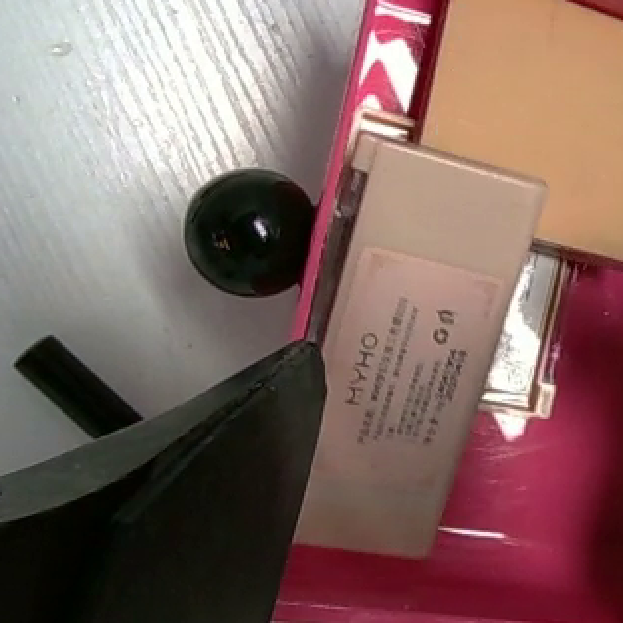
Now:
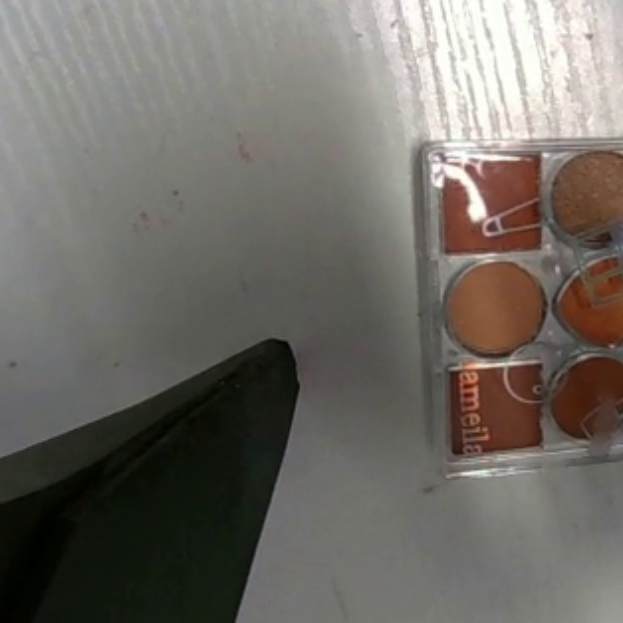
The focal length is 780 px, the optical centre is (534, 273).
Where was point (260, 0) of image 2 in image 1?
out of view
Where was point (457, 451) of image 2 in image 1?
out of view
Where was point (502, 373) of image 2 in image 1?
out of view
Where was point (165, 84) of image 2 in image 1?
out of view
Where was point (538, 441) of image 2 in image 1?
out of view
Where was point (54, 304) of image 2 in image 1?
out of view
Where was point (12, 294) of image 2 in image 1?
out of view
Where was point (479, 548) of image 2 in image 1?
out of view
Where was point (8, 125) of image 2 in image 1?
out of view
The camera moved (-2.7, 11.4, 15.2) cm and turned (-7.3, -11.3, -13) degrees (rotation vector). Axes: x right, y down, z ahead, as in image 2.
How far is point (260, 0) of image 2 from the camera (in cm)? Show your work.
In image 1: out of view, so can't triangulate
Depth ≈ 13.5 cm
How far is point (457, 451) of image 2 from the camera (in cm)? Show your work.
In image 1: out of view, so can't triangulate
Depth ≈ 16.3 cm
